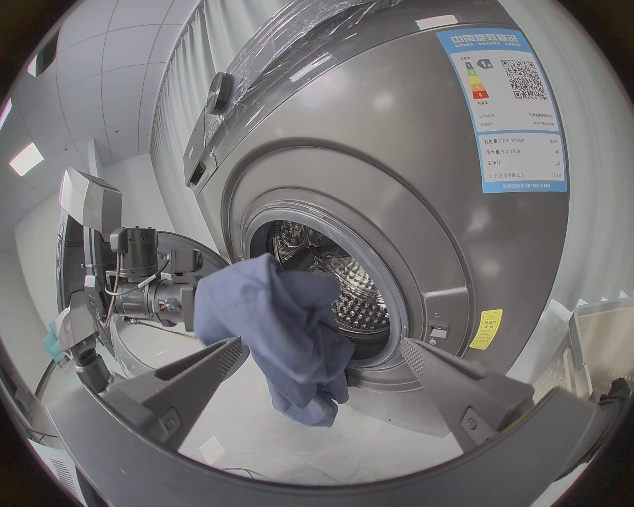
How far is the spot at (317,219) located from the spot at (468,330)? (in mm) Tell me briefly.
Answer:
188mm
For this image, is the camera closer to the spot at (316,139) or not, when compared with the spot at (173,223)?
Answer:
Yes.
For this image, determine the depth of the spot at (239,184). (in mm) Tell me briefly.
Answer:
It's about 239mm away.
how far the spot at (187,122) from the spot at (173,223)
(in mm) Tell me briefly.
Answer:
They're about 2633mm apart.
For the log: distance between the spot at (316,139) and the spot at (239,184)? (in mm) Tell me briefly.
Answer:
Somewhere around 160mm.
